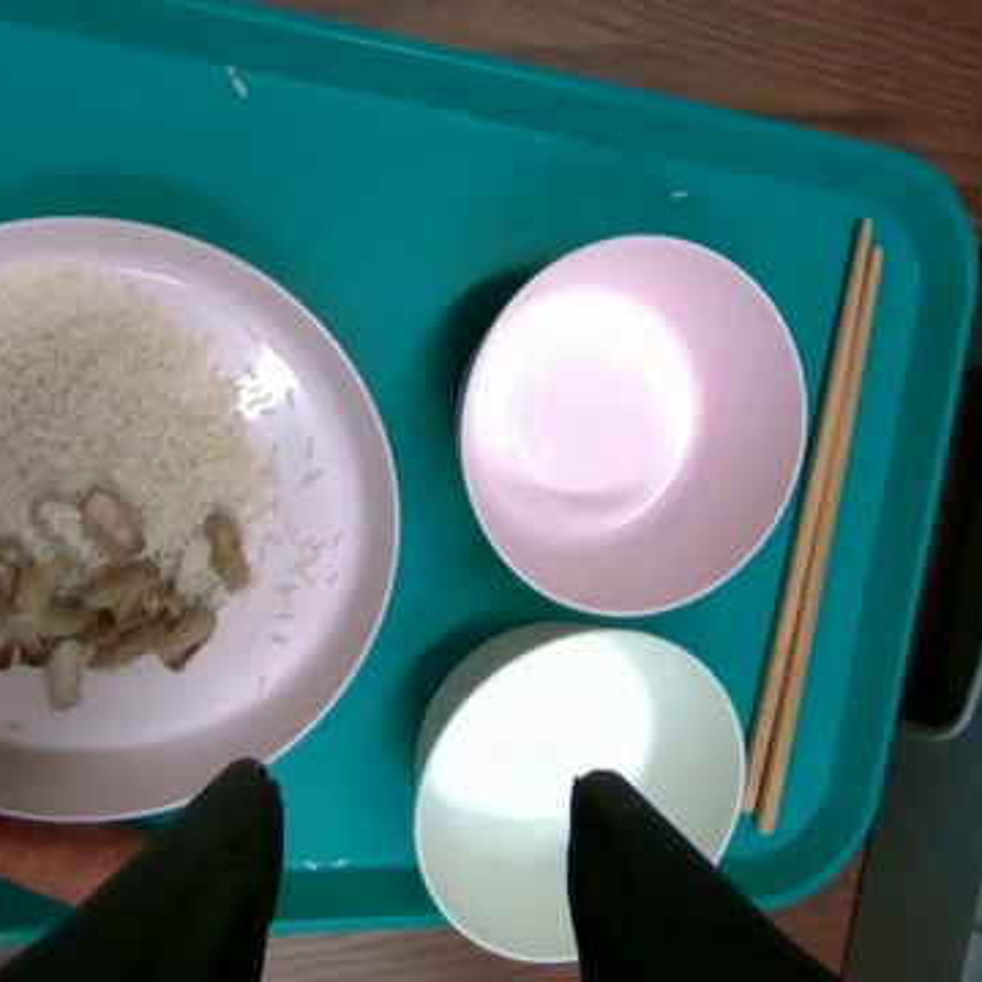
(1) How much lateral travel brings the tool tip in line with the white bowl near (113, 759)?
Solution: Left 104 mm.
(2) Could you tell me the side and height adjustment to line the gripper up with the teal tray near (405, 167)?
Solution: Left 7 mm, up 40 mm.
(3) how much further forward from the jaw tips to the white bowl near (113, 759)
Solution: 155 mm.
(4) What's the z-distance of the teal tray near (405, 167) from the camera?
Solution: 296 mm.
